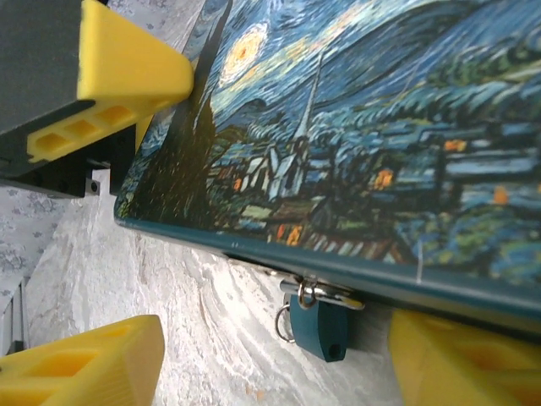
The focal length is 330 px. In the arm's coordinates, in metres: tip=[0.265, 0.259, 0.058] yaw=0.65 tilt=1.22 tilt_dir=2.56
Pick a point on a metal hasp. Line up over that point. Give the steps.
Metal hasp: pixel (325, 296)
Spot straight below the gripper: (323, 342)
Offset right in the picture ≈ 0.018 m
Offset up in the picture ≈ 0.005 m
Picture right, in the arm's axes = (cos(yaw), sin(yaw)) = (cos(0.65), sin(0.65)) = (0.796, 0.605)
Picture up, in the arm's axes = (-sin(yaw), cos(yaw)) = (-0.605, 0.796)
Move = offset right * picture right + offset up * picture up = 0.018 * (0.796, 0.605) + 0.005 * (-0.605, 0.796) = (0.011, 0.015) m
New position = tip + move = (0.265, 0.259) + (0.011, 0.015) = (0.276, 0.274) m
Distance to move = sqrt(0.011^2 + 0.015^2) = 0.019 m
Lined up to begin with (within 0.02 m)? 0.019 < 0.02, so yes
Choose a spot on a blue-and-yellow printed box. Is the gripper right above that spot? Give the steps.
Blue-and-yellow printed box: pixel (380, 127)
Spot straight below the gripper: (323, 342)
Offset right in the picture ≈ 0.054 m
Offset up in the picture ≈ 0.014 m
Picture right, in the arm's axes = (cos(yaw), sin(yaw)) = (cos(0.65), sin(0.65)) = (0.796, 0.605)
Picture up, in the arm's axes = (-sin(yaw), cos(yaw)) = (-0.605, 0.796)
Move = offset right * picture right + offset up * picture up = 0.054 * (0.796, 0.605) + 0.014 * (-0.605, 0.796) = (0.035, 0.044) m
New position = tip + move = (0.265, 0.259) + (0.035, 0.044) = (0.300, 0.303) m
Distance to move = sqrt(0.035^2 + 0.044^2) = 0.056 m
Lined up (within 0.02 m)? 0.056 >= 0.02, so no
